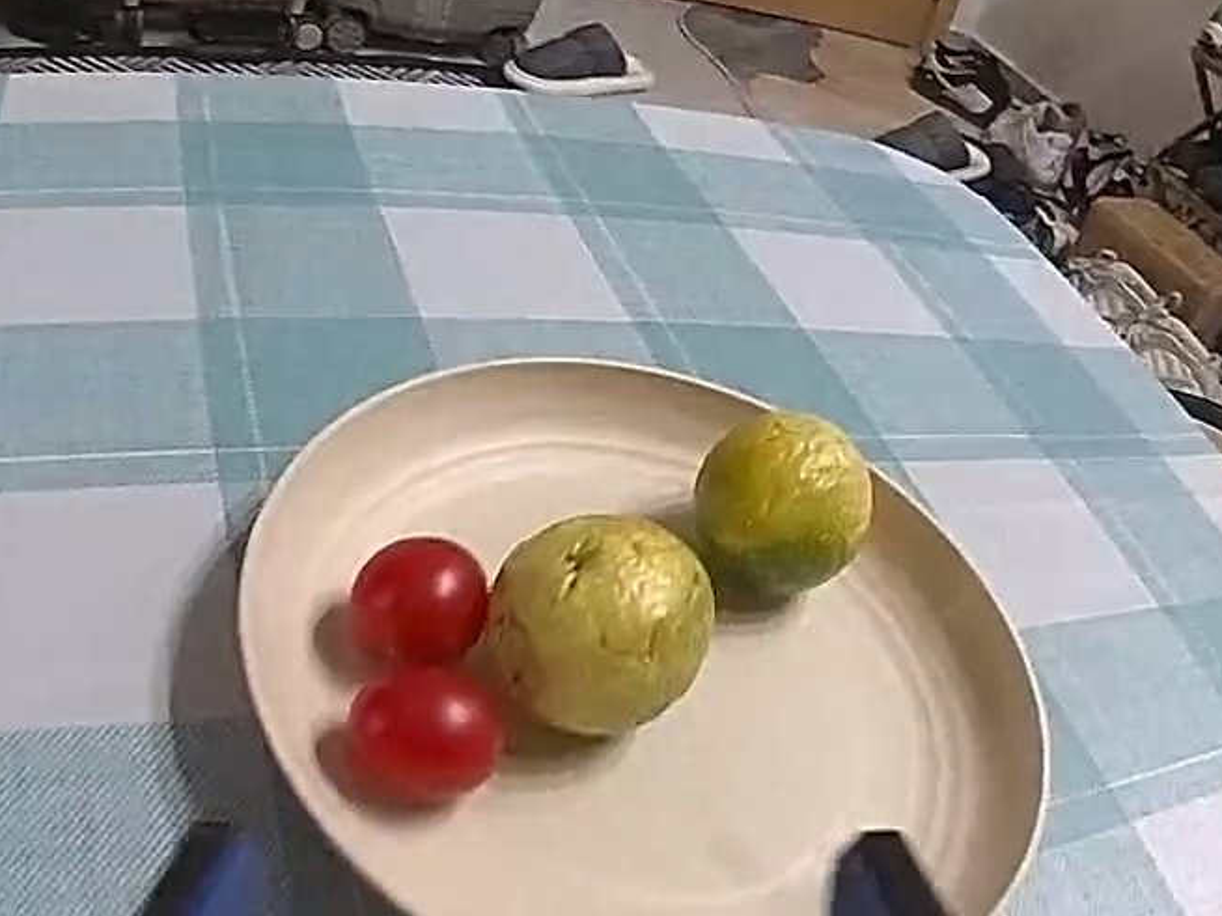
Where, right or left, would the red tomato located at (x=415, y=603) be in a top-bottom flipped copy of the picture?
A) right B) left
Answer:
B) left
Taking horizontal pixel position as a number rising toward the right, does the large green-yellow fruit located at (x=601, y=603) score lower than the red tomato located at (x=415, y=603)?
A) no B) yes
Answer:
A) no
